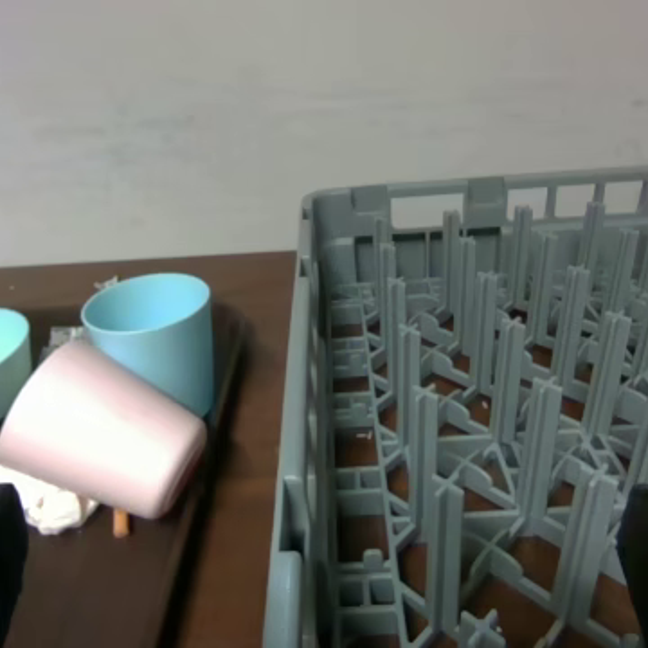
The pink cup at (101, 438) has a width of 6.4 cm.
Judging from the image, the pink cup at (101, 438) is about 9.0 cm long.
